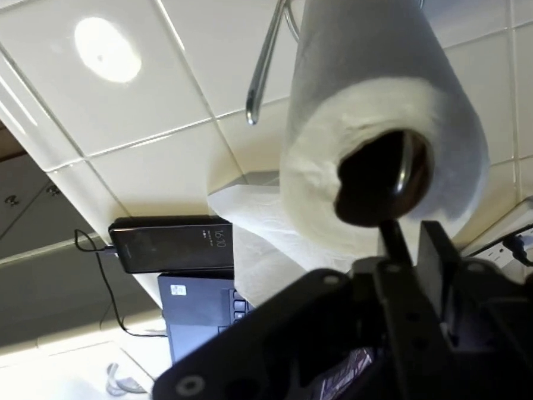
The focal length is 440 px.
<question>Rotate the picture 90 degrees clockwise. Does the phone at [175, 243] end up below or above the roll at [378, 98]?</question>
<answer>above</answer>
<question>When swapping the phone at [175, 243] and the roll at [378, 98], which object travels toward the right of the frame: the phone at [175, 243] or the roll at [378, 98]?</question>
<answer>the phone</answer>
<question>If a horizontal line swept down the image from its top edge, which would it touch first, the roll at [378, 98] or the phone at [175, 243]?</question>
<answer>the roll</answer>
